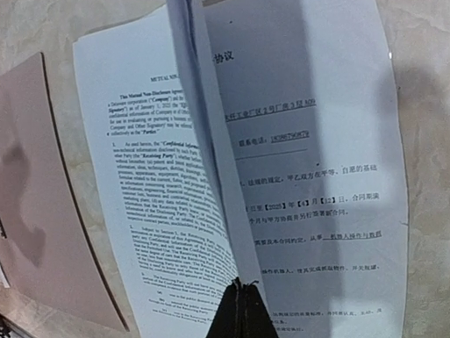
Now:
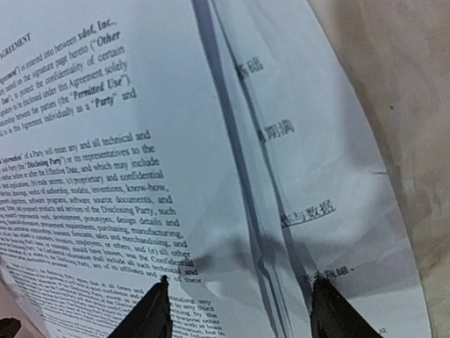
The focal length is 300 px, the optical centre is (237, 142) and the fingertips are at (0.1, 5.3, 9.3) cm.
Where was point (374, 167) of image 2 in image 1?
[402, 220]
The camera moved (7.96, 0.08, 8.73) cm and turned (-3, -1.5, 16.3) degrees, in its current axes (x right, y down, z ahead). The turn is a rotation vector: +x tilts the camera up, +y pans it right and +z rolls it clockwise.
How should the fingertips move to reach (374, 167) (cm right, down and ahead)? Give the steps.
Same point in image 1: (402, 220)
Lens distortion: too large to triangulate
Depth by eye ≈ 7.6 cm
Right of the camera ≈ 3.7 cm
Down from the camera ≈ 0.7 cm
Offset = (right, down, depth) − fingertips = (3.7, 0.7, 7.6) − (0.1, 5.3, 9.3) = (3.6, -4.6, -1.7) cm
Would the fingertips close on that exact spot? no
